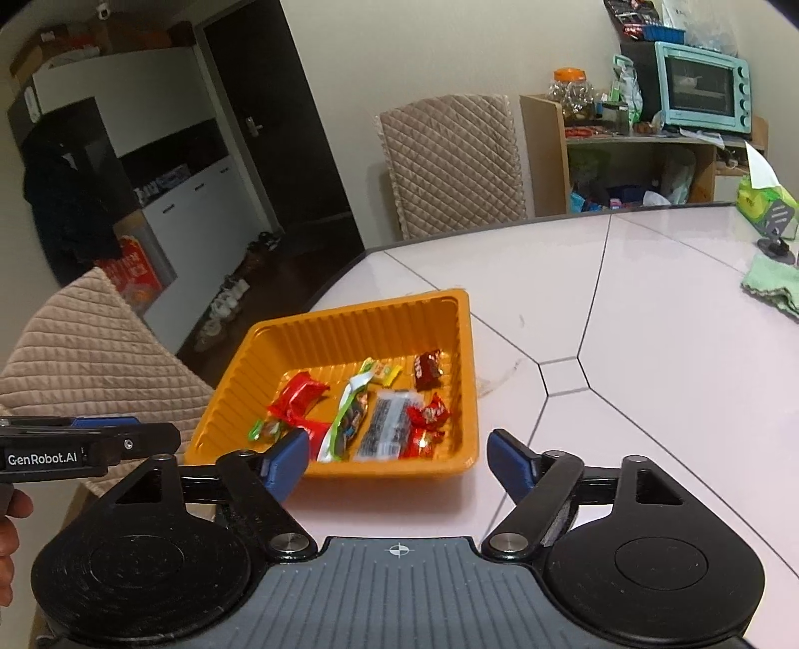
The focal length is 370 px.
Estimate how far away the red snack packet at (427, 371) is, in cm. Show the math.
Actual size ≈ 4.0 cm
Edge pixels: (425, 352), (430, 388)
Size in the image = √((430 - 425)² + (388 - 352)²) = 36 px
Distance from the camera = focal length × actual size / size in the image = 370 × 4.0 / 36 = 41.1 cm
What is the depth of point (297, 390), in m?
0.393
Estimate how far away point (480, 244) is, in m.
0.599
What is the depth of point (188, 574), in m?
0.043
